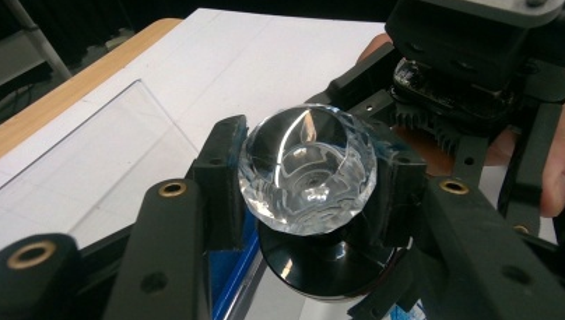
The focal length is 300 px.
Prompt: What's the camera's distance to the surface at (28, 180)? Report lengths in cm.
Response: 16.9cm

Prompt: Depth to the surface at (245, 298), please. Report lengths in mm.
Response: 199mm

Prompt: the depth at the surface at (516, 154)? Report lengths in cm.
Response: 11.7cm

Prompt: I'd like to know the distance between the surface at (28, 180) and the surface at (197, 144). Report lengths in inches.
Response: 5.9in

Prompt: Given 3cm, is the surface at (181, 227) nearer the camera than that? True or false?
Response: false

